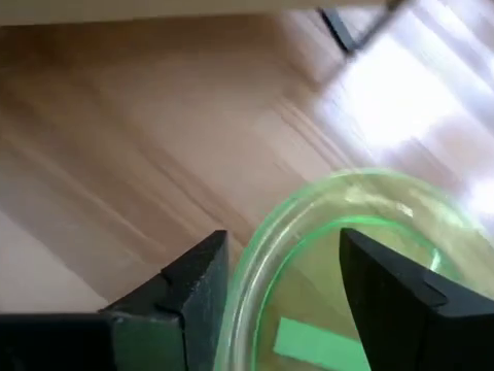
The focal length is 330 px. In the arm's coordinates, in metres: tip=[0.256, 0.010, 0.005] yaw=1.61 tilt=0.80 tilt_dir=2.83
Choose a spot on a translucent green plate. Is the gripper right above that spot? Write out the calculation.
Translucent green plate: pixel (287, 331)
Spot straight below the gripper: (257, 256)
Gap right in the picture ≈ 0.013 m
Gap up in the picture ≈ -0.029 m
Picture right, in the arm's axes = (cos(yaw), sin(yaw)) = (cos(1.61), sin(1.61)) = (-0.039, 0.999)
Picture up, in the arm's axes = (-sin(yaw), cos(yaw)) = (-0.999, -0.039)
Move = gap right × picture right + gap up × picture up = 0.013 × (-0.039, 0.999) + (-0.029) × (-0.999, -0.039) = (0.028, 0.014) m
Target = tip + move = (0.256, 0.010) + (0.028, 0.014) = (0.284, 0.024) m
Length of the move = √(0.028² + 0.014²) = 0.031 m
Lined up (within 0.02 m)? 0.031 ≥ 0.02, so no
